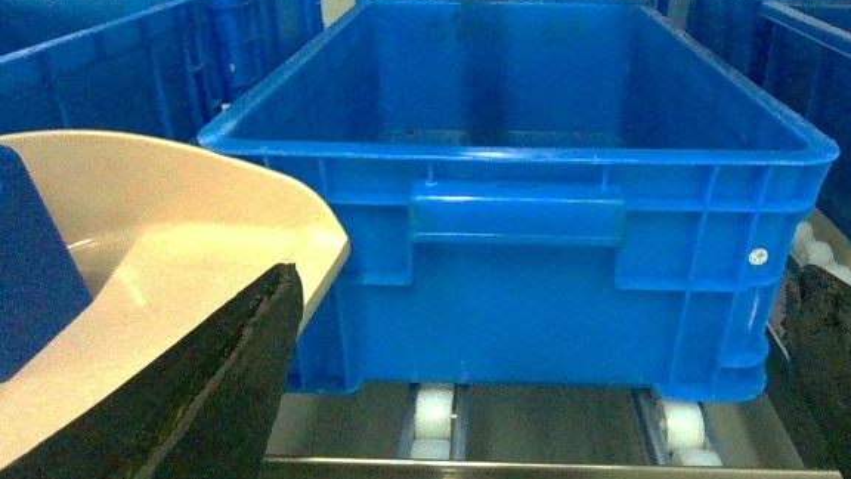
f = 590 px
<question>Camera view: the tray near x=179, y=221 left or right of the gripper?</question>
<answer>left</answer>
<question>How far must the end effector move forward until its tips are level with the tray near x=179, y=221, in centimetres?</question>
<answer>~15.7 cm</answer>
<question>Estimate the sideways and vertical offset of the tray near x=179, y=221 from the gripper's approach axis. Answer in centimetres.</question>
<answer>16.4 cm to the left, 10.5 cm down</answer>
